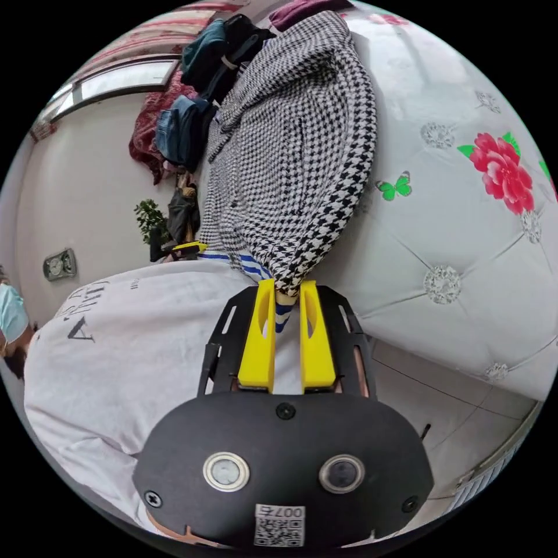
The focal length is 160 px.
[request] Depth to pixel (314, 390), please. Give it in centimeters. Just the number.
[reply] 5.8
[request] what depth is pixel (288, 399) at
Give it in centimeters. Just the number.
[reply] 4.7
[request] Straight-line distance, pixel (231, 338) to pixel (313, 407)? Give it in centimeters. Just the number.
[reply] 5.0
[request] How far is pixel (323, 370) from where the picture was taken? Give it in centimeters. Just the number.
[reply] 6.2
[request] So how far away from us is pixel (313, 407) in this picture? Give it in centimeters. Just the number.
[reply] 4.4
